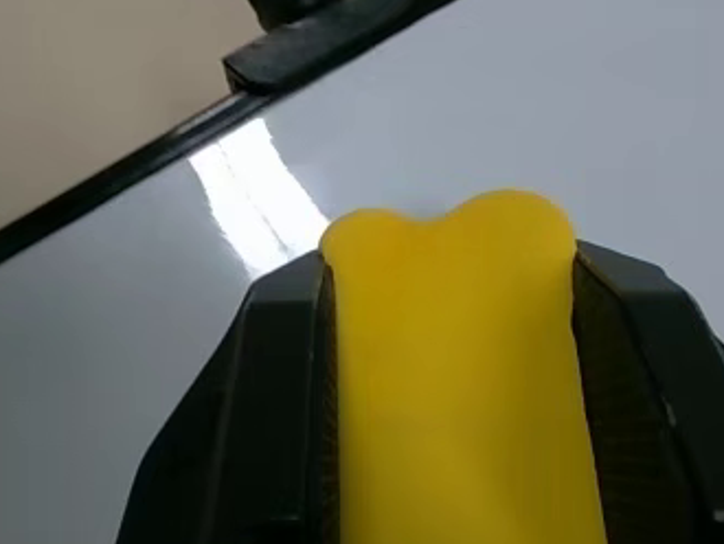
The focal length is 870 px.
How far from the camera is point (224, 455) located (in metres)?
0.067

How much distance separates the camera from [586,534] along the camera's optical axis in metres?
0.084

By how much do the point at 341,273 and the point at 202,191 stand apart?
4.0 centimetres

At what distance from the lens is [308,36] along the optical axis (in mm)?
135

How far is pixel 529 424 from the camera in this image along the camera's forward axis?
0.295ft

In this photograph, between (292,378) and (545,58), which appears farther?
(545,58)

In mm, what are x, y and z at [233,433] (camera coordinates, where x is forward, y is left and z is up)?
(69, 10, -12)

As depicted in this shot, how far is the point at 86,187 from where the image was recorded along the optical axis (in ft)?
0.419

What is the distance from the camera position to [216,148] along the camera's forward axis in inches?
5.20

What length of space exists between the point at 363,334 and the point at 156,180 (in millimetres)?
51

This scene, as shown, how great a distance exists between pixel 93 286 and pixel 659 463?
3.29 inches

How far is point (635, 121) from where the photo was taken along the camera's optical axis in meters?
0.136

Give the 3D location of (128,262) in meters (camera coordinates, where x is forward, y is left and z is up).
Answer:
(0.125, 0.034, 0.002)

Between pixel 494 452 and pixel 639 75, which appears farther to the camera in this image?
pixel 639 75

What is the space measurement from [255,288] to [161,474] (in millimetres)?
27

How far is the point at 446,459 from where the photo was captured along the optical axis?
89 millimetres

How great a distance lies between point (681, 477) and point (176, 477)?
0.125 ft

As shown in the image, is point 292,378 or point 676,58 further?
point 676,58

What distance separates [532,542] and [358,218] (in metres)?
0.040

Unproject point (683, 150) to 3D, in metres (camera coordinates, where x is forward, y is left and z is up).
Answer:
(0.134, -0.050, 0.019)

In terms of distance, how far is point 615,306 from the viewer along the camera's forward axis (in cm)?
8.3
